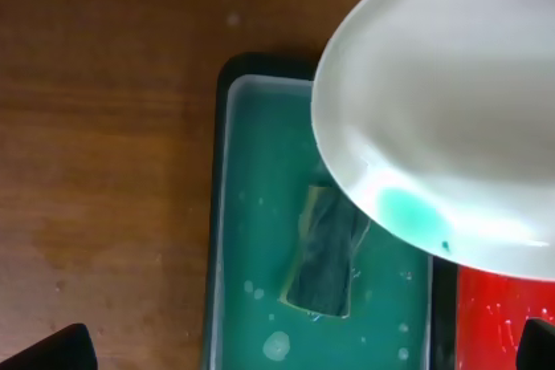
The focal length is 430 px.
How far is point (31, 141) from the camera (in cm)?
31.2
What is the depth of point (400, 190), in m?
0.229
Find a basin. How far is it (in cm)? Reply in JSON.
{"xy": [261, 350], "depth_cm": 32.5}
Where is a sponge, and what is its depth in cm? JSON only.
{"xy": [329, 252], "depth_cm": 33.0}
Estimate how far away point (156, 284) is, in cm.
32.1
